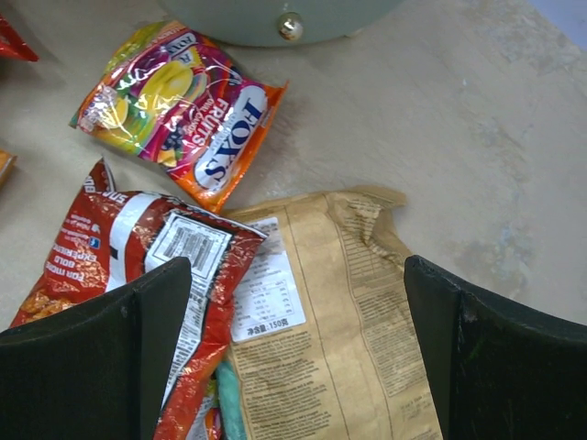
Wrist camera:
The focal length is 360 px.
- The fruit candy packet at 171,103 — how far ahead of the fingertips along the approach axis? Use a full sentence.
- Ignoring sideways offset, the fruit candy packet at 171,103 is ahead of the fingertips along the tool axis by 18.5cm.
- What's the sideways correction so the jaws line up with the fruit candy packet at 171,103? Use a full sentence.
- The left-right offset of the fruit candy packet at 171,103 with respect to the end effector is 10.5cm left.
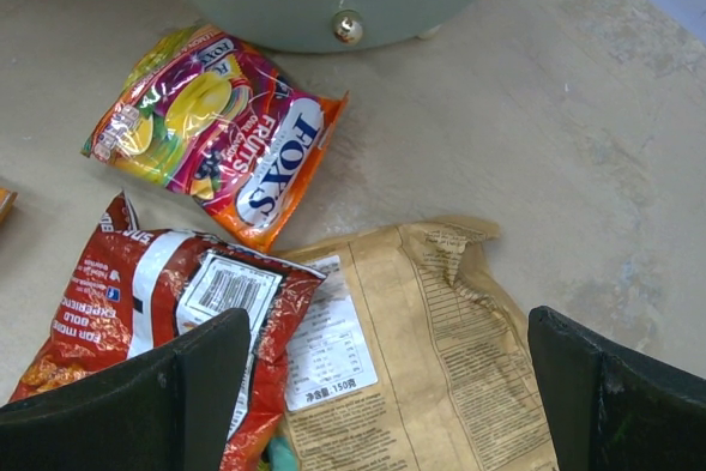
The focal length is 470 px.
- The fruit candy packet at 206,122 — how far ahead of the fingertips along the approach axis? Use a full sentence.
- Ignoring sideways offset, the fruit candy packet at 206,122 is ahead of the fingertips along the tool axis by 19.6cm.
- What's the sideways correction so the jaws line up with the fruit candy packet at 206,122? Use a full sentence.
- The left-right offset of the fruit candy packet at 206,122 with respect to the end effector is 12.5cm left.
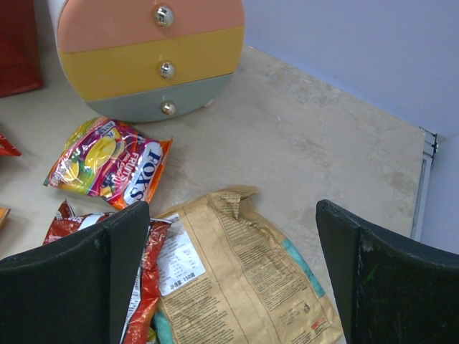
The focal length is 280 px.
- The fruit candy packet at 107,161 — how far ahead of the fingertips along the approach axis? Use a full sentence.
- Ignoring sideways offset, the fruit candy packet at 107,161 is ahead of the fingertips along the tool axis by 18.2cm.
- What's the sideways correction so the jaws line up with the fruit candy packet at 107,161? Use a full sentence.
- The left-right offset of the fruit candy packet at 107,161 with respect to the end effector is 17.7cm left.
